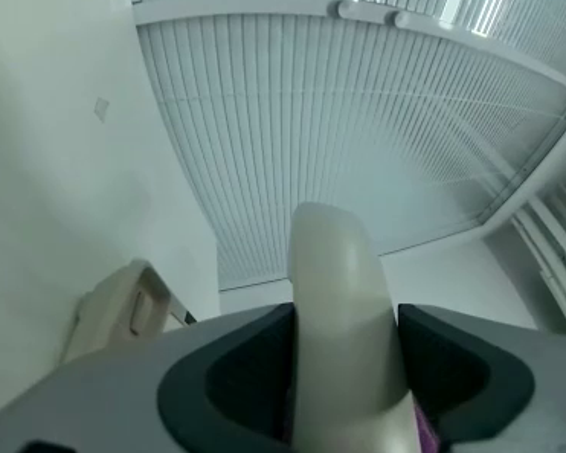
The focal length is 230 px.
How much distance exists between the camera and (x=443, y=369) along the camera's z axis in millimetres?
57

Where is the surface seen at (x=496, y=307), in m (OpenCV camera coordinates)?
(1.389, 0.626, 1.115)

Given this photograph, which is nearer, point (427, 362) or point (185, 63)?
point (427, 362)

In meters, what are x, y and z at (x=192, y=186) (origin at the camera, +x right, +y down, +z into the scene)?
(-0.243, -0.100, 0.624)

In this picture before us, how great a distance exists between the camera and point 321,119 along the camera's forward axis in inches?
19.57

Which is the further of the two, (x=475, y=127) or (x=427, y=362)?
(x=475, y=127)

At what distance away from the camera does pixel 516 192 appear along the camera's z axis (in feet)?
3.032

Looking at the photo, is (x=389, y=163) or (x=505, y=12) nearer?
(x=505, y=12)

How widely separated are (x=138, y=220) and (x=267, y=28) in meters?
0.375

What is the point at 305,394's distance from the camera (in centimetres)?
7.9

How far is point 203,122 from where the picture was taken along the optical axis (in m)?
0.478

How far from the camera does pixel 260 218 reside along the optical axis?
0.780 m

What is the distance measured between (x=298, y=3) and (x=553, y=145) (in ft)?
4.566

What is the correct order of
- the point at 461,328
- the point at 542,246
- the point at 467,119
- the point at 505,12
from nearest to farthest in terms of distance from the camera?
the point at 461,328, the point at 505,12, the point at 467,119, the point at 542,246

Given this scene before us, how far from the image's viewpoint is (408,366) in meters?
0.080

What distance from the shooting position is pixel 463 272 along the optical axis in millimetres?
1242

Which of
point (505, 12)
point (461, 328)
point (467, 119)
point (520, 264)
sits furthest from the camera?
point (520, 264)

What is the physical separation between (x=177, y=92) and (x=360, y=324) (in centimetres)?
50.5

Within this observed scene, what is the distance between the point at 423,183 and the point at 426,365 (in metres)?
0.870

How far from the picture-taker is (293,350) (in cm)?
9.3

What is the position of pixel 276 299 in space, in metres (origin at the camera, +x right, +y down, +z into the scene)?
(-0.038, 0.360, 1.152)

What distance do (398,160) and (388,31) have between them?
0.404 m

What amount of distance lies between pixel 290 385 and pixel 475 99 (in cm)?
78.1
